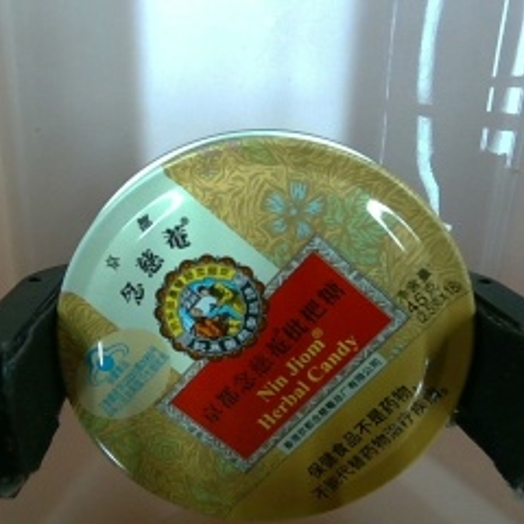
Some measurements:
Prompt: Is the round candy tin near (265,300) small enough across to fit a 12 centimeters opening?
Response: yes

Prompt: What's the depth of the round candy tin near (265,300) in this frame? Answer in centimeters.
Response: 6.9 centimeters

